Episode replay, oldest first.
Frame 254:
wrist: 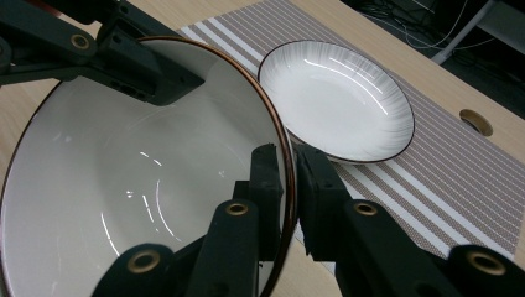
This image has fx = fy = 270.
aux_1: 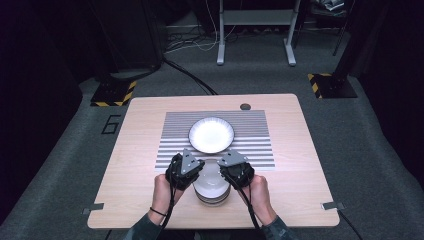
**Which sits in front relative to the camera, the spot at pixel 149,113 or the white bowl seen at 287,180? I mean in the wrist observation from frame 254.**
white bowl seen at 287,180

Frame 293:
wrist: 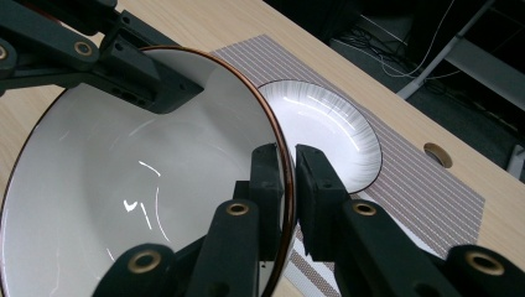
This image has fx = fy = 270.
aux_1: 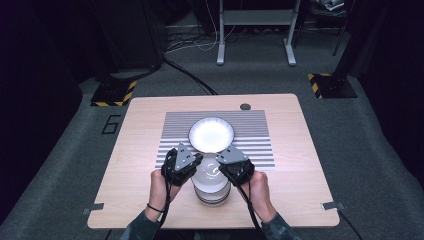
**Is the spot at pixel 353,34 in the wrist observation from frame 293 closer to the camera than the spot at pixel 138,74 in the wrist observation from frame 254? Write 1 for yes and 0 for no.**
0

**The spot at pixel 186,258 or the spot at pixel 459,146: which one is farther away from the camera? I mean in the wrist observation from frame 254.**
spot at pixel 459,146

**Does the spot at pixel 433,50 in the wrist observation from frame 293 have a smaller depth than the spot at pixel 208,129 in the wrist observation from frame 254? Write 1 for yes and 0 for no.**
0

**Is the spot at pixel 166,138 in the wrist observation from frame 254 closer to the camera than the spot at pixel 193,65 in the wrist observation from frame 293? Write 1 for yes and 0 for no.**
0

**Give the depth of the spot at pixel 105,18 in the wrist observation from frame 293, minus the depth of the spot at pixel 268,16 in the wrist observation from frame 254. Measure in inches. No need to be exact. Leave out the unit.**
-12

